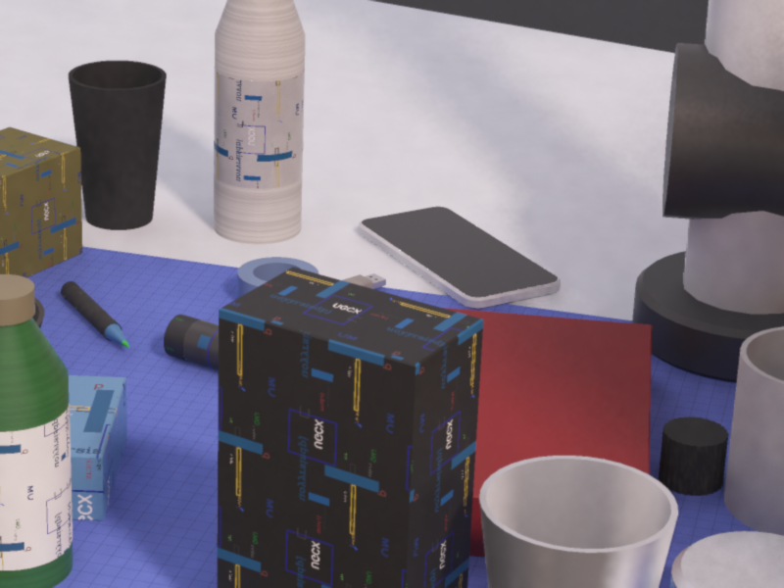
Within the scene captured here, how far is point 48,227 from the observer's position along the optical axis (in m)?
1.39

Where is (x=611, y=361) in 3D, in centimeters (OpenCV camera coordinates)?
(12.4, 3.8, 122.5)

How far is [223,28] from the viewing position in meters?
1.41

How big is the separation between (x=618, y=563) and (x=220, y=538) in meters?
0.19

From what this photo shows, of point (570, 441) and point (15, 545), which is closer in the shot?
point (15, 545)

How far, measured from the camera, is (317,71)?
181.2 cm

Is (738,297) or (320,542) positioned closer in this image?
(320,542)

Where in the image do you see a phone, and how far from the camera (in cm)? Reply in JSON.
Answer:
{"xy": [459, 257], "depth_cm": 142.7}

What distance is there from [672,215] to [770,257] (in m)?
0.06

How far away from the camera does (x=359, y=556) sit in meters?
0.96

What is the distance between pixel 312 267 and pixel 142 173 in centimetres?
15.7

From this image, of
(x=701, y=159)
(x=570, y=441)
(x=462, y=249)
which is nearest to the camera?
(x=570, y=441)

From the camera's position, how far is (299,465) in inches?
37.80

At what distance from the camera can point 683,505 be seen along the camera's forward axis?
1.15 m

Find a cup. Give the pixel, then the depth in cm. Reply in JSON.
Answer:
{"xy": [118, 139], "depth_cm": 143.8}

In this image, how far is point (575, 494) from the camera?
0.99 meters

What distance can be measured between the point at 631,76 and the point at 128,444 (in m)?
0.78

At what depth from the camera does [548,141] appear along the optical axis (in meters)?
1.67

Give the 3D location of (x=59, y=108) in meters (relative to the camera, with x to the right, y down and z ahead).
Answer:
(-0.261, -0.146, 1.699)
